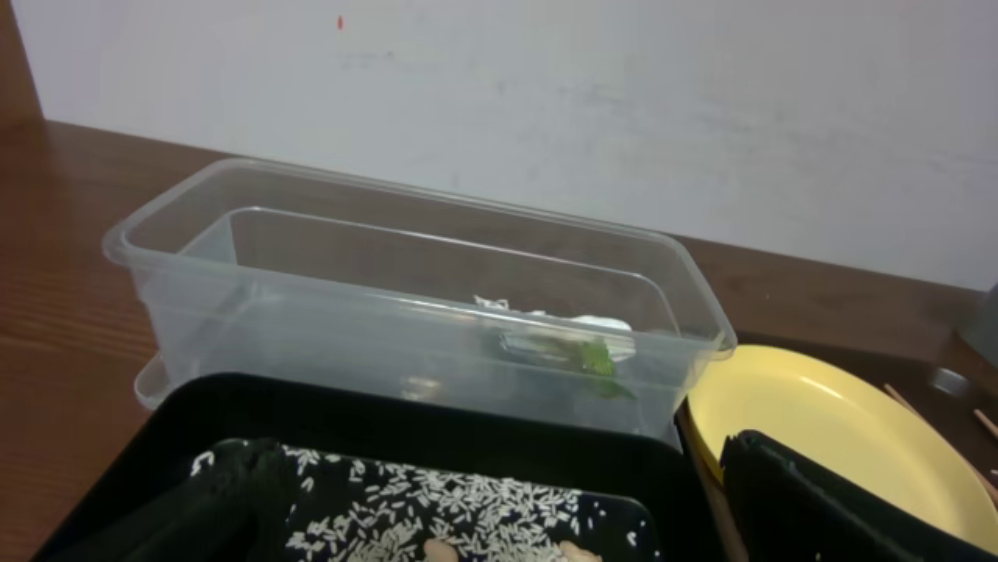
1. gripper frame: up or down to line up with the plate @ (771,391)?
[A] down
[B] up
[A] down
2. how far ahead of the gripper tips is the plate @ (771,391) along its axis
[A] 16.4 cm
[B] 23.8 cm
[B] 23.8 cm
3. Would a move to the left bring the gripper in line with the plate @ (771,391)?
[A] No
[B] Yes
[A] No
